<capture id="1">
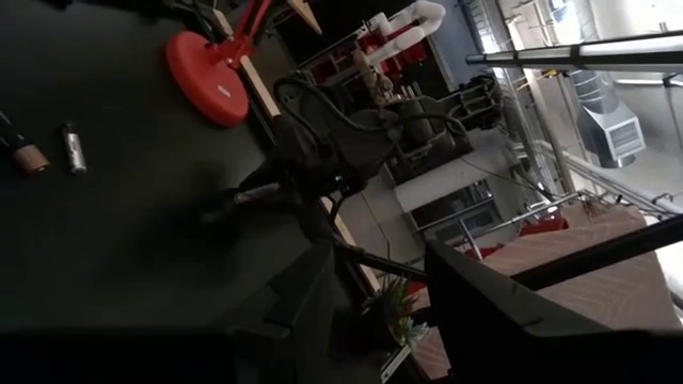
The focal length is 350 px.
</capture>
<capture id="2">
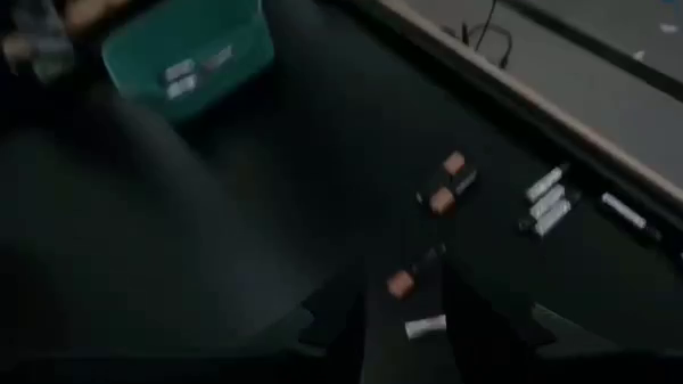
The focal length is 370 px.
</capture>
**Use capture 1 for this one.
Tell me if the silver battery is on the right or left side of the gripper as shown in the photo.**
Left.

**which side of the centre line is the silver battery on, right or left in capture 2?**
Right.

